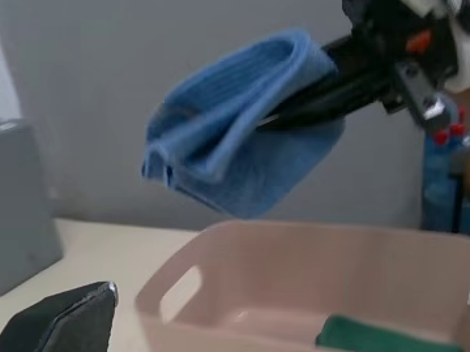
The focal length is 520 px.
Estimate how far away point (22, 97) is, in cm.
74.6
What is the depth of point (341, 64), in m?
0.265
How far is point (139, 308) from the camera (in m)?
0.359
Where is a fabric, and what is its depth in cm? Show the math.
Position in the image: (209, 154)
Endpoints: (180, 192), (321, 51)
Size in pixels = sqrt((321 - 180)**2 + (192 - 51)**2) = 199 px
Actual size ~ 9.9 cm
Depth = focal length * actual size / size in pixels = 520 * 9.9 / 199 = 25.9 cm
